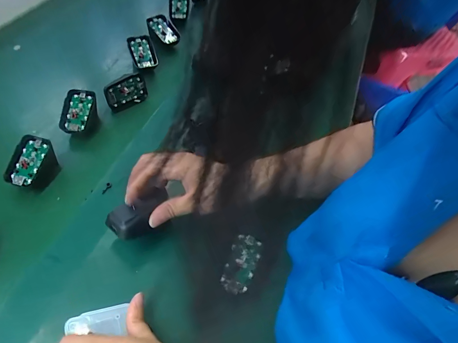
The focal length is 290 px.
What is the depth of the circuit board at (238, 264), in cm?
31.7
